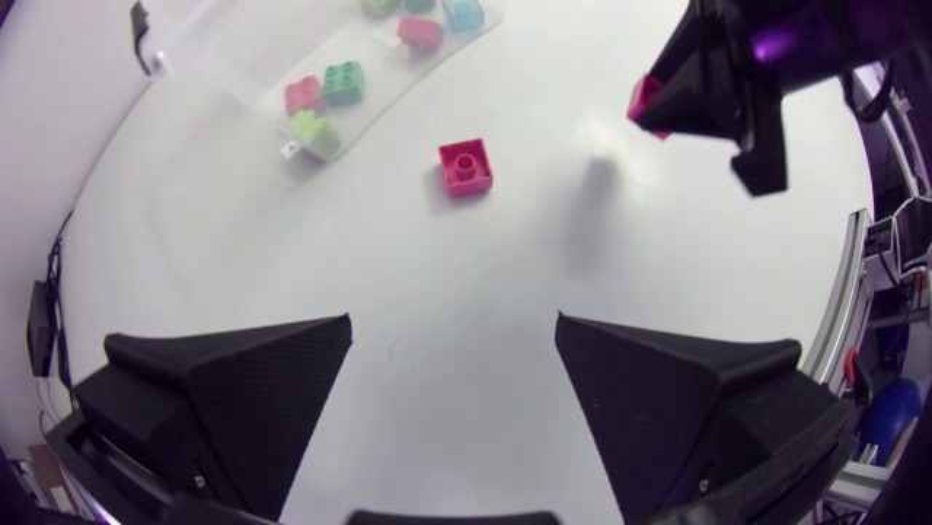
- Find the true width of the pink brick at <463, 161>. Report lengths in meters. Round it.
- 0.03 meters
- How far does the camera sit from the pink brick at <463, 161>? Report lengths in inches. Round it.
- 9 inches
